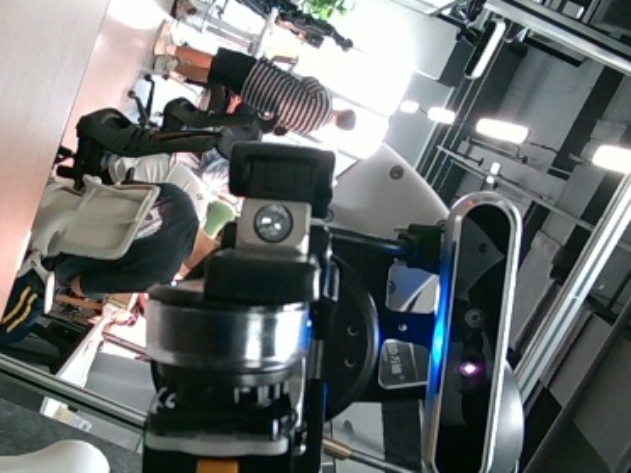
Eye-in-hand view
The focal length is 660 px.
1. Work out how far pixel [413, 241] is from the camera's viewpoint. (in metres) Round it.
The depth is 0.29 m.
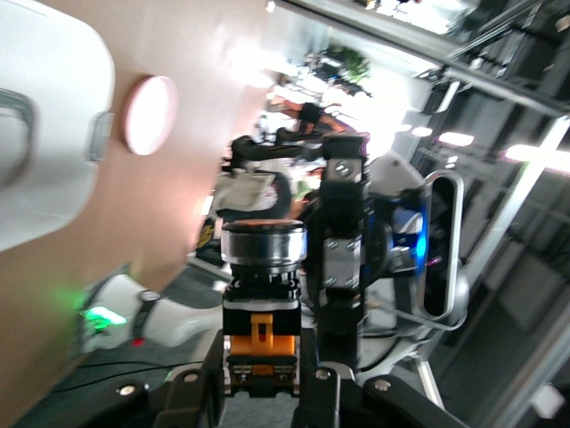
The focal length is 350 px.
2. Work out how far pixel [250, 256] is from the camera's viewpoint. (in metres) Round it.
The depth is 0.13 m.
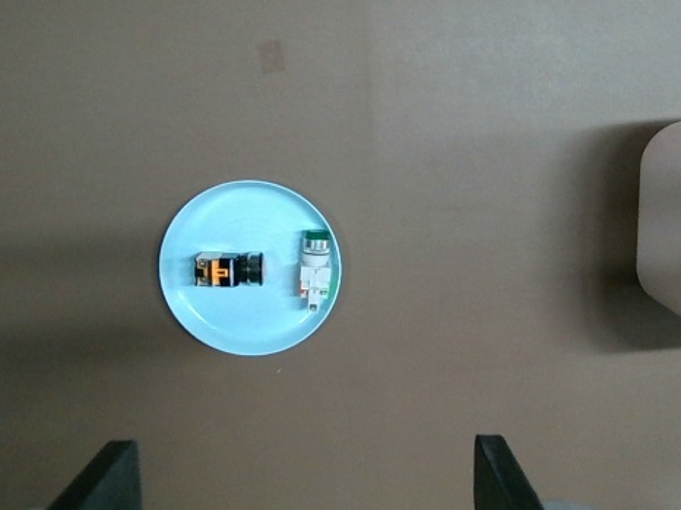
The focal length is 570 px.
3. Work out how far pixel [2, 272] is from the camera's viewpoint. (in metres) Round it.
The depth is 0.59 m.
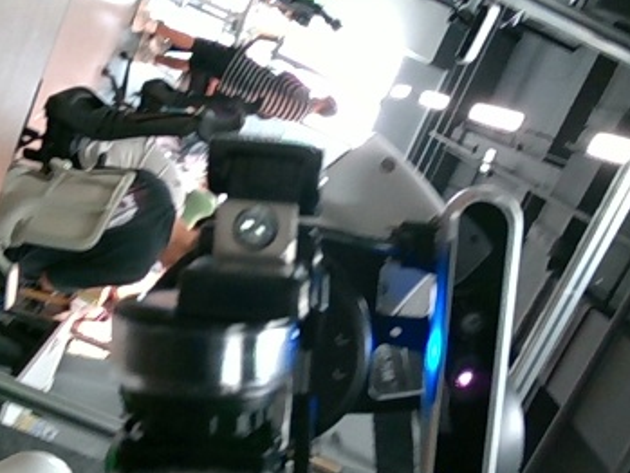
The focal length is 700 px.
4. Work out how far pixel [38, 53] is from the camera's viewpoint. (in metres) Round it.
The depth is 1.33 m.
